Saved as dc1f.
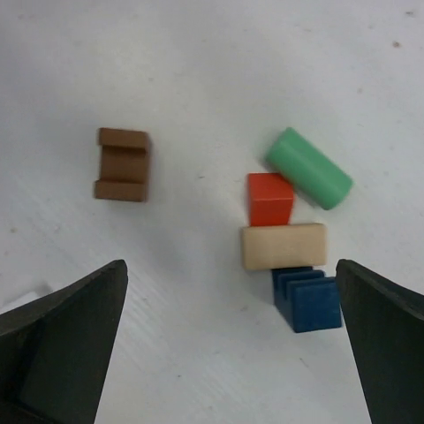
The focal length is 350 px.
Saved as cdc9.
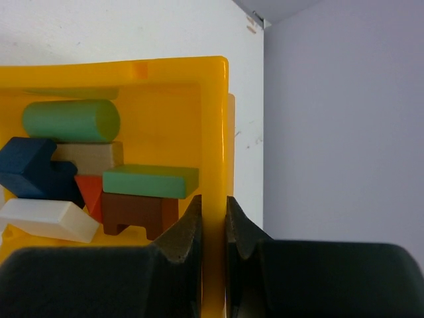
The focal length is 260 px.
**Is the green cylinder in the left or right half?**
left

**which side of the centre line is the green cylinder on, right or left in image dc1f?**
right

